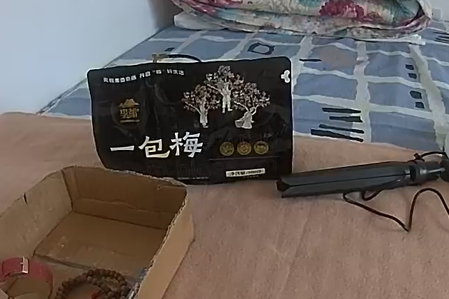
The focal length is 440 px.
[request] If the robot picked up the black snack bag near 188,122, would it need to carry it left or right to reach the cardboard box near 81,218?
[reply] Left
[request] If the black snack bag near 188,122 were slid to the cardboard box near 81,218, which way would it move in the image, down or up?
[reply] Down
